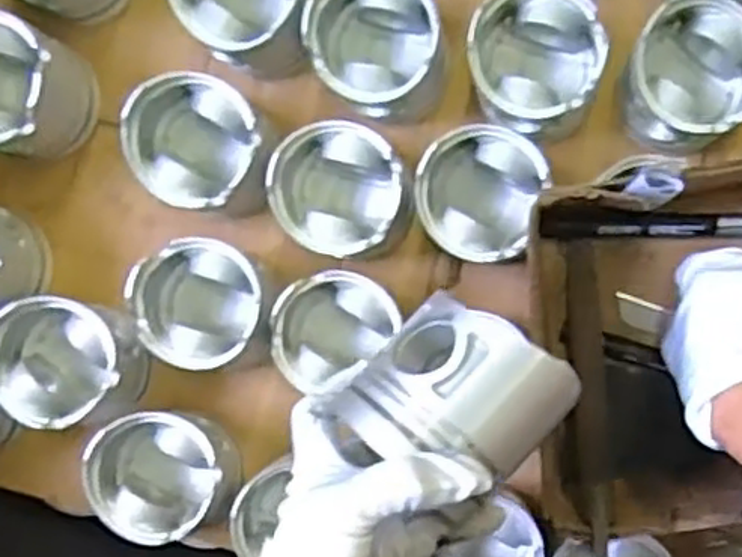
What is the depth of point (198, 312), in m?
0.641
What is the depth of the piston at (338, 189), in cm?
68.3
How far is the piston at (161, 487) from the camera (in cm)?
67.3
